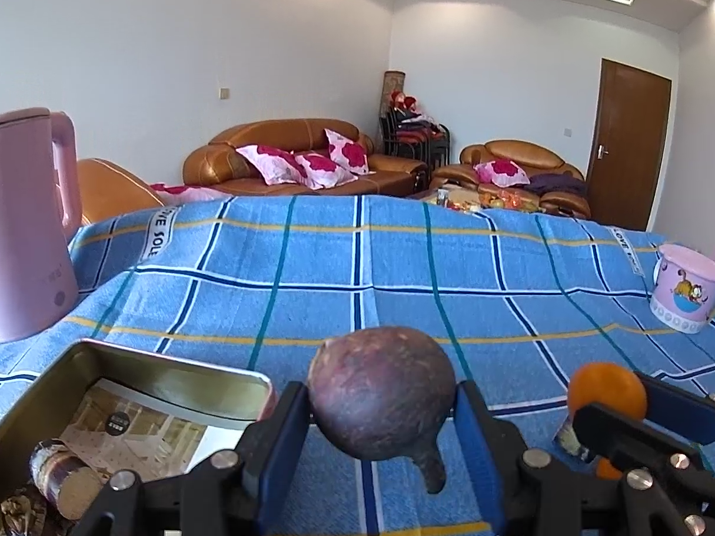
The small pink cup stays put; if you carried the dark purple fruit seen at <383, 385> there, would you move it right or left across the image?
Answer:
right
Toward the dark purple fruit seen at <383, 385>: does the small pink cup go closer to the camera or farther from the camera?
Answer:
closer
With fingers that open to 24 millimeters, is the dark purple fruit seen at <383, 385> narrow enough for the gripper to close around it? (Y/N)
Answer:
N
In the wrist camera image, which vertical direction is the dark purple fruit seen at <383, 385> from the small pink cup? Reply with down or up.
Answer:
down
